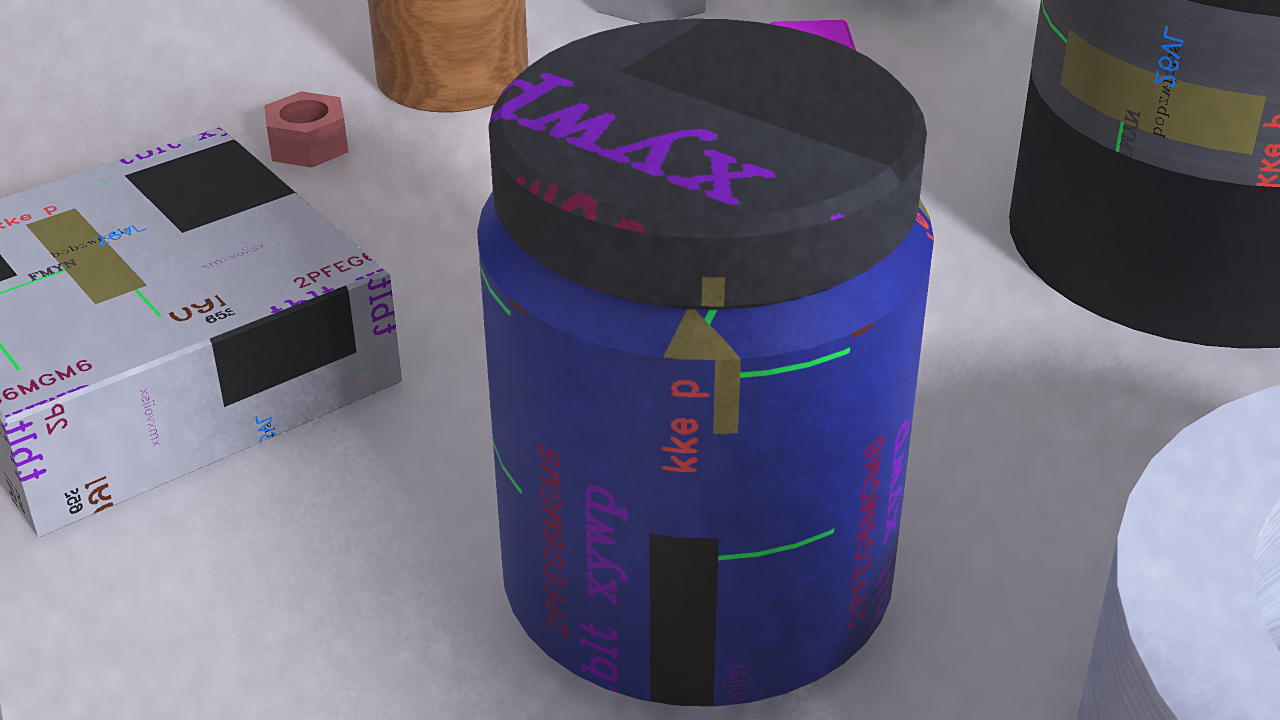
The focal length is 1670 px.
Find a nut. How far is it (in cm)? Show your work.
Pixel: (306, 129)
Endpoints: (268, 134), (344, 123)
Apparent size = sqrt((344 - 268)^2 + (134 - 123)^2) = 77 px
Physical size: about 1.9 cm
Depth = focal length * physical size / apparent size = 1670 * 1.9 / 77 = 41.2 cm
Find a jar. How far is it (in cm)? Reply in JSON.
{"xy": [703, 352], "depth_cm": 22.9}
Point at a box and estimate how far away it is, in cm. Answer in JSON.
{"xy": [172, 324], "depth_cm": 31.8}
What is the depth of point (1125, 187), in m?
0.35
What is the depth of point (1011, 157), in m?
0.42
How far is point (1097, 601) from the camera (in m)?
0.30
